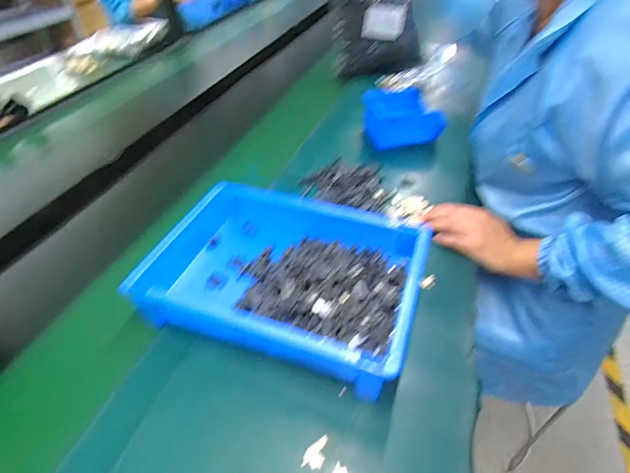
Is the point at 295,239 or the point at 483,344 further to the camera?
the point at 483,344

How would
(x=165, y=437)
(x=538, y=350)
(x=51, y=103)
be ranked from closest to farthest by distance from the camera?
(x=165, y=437), (x=538, y=350), (x=51, y=103)

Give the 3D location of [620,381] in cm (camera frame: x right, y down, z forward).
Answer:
(89.7, 42.6, 110.2)

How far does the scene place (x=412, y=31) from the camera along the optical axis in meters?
0.93

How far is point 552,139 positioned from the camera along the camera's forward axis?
475 mm

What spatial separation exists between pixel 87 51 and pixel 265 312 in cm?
123.6

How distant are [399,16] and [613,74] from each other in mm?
649

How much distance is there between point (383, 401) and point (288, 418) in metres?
0.10

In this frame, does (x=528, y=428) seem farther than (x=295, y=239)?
Yes

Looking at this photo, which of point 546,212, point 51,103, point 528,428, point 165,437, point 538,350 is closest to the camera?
point 165,437

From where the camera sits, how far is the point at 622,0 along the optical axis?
390 mm

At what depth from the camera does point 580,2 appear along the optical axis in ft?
1.43

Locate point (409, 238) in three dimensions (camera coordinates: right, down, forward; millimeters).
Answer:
(121, 3, 482)

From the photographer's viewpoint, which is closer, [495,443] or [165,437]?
[165,437]

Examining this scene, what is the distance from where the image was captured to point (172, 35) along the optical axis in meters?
1.26

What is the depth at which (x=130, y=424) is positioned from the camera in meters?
0.36

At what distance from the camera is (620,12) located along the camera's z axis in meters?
0.39

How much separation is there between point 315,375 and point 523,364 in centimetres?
42.7

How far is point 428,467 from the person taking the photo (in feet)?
1.10

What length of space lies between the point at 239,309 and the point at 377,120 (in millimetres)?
504

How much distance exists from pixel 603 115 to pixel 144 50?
1.25m

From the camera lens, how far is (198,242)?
510 millimetres

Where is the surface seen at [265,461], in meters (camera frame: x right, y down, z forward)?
(-0.045, 0.205, 0.342)
